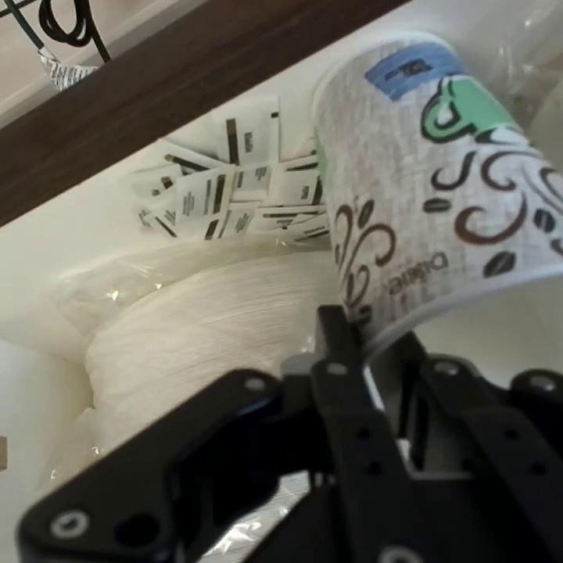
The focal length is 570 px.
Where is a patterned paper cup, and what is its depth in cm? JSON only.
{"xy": [481, 263], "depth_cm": 13.7}
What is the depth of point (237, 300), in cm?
28.0
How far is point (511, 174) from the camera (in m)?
0.15
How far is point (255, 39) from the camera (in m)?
0.22
